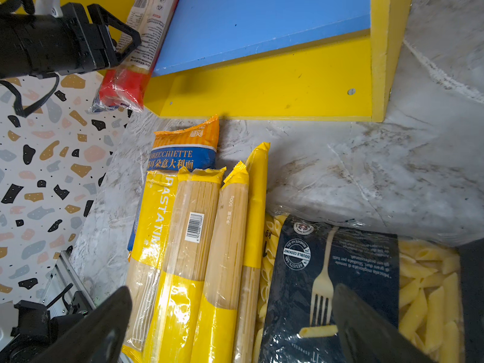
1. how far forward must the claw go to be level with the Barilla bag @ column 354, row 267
67 millimetres
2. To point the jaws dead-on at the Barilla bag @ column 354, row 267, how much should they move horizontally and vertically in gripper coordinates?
112 millimetres right / 61 millimetres down
